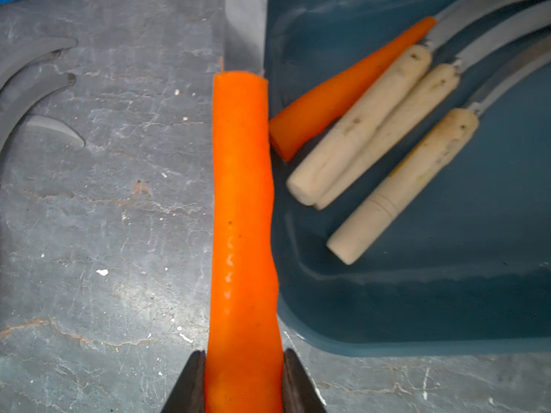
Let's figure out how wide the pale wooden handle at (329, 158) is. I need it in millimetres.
21 millimetres
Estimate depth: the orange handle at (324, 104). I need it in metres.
0.186 metres
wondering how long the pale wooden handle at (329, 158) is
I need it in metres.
0.130 metres
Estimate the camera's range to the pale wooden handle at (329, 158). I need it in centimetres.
15.6 centimetres
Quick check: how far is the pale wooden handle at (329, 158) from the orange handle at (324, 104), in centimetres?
5.4 centimetres
